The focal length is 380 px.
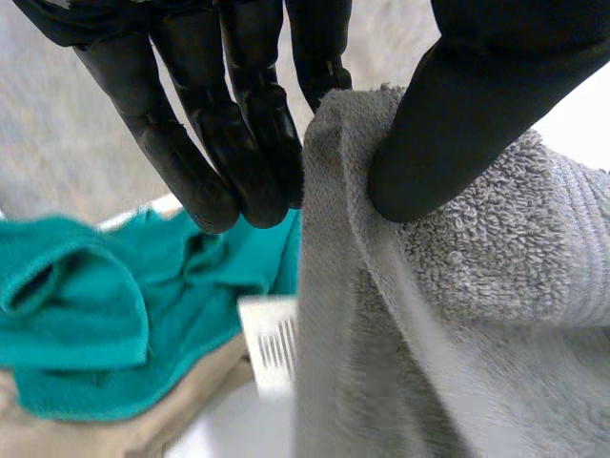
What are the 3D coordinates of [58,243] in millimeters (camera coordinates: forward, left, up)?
(261, 174, -8)

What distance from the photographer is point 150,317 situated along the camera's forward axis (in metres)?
0.271

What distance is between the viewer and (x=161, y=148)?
0.379 feet

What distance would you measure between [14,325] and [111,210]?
359mm

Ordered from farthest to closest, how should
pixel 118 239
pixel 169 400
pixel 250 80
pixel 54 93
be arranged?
pixel 54 93, pixel 118 239, pixel 169 400, pixel 250 80

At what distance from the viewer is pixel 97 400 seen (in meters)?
0.230

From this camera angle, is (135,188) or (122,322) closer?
(122,322)

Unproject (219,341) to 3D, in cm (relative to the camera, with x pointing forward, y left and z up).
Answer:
(25.2, 5.8, -7.3)

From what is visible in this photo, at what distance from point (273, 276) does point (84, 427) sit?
15.3cm

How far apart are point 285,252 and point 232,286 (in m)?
0.050

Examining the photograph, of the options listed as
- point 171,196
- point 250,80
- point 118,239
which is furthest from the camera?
point 171,196

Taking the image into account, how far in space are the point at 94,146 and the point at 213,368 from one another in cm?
45.1

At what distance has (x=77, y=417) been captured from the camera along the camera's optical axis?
0.751ft

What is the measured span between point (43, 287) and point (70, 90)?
365mm

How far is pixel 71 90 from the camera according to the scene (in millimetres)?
505

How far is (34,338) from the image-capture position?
259 mm

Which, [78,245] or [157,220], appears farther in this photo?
[157,220]

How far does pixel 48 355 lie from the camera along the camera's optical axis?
0.829 feet

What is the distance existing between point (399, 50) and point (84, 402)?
644 mm

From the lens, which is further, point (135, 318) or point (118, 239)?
point (118, 239)

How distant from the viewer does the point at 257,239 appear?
0.305m

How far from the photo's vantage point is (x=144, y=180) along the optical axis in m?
0.591

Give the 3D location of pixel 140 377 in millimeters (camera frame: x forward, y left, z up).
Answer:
(244, 108, -95)
